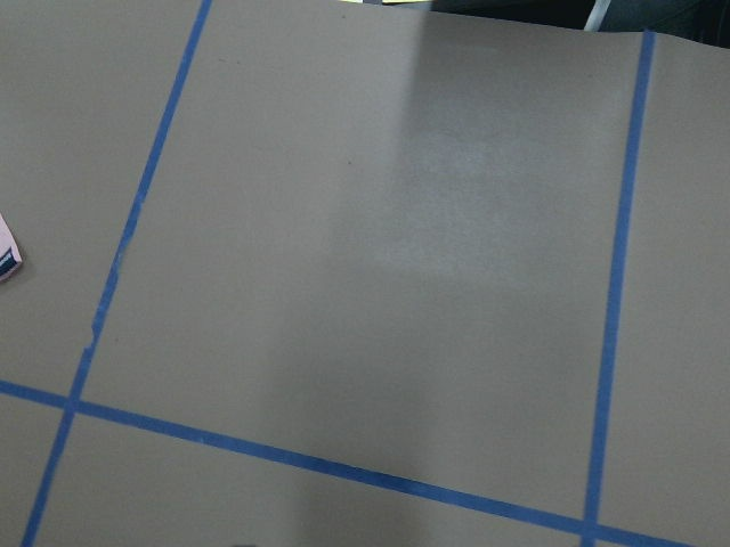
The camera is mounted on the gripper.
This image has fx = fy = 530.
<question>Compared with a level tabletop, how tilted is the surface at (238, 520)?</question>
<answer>~0°</answer>
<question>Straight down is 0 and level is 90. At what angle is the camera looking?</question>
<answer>~15°</answer>
